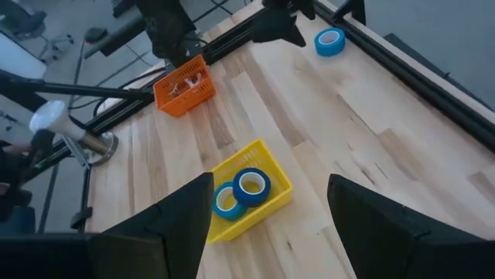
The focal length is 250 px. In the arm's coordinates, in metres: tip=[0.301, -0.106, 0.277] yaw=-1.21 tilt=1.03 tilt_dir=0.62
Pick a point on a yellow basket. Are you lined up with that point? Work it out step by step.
Yellow basket: at (255, 156)
Spot straight below the gripper: (341, 274)
Error right in the picture ≈ -0.105 m
Error up in the picture ≈ 0.187 m
Picture right, in the arm's axes = (cos(yaw), sin(yaw)) = (cos(-1.21), sin(-1.21)) = (0.353, -0.936)
Picture up, in the arm's axes = (-sin(yaw), cos(yaw)) = (0.936, 0.353)
Move = error right * picture right + error up * picture up = -0.105 * (0.353, -0.936) + 0.187 * (0.936, 0.353) = (0.138, 0.164) m
Target = tip + move = (0.301, -0.106) + (0.138, 0.164) = (0.439, 0.058) m
Distance to move = sqrt(0.138^2 + 0.164^2) = 0.214 m
Lined up (within 0.02 m)? 0.214 >= 0.02, so no
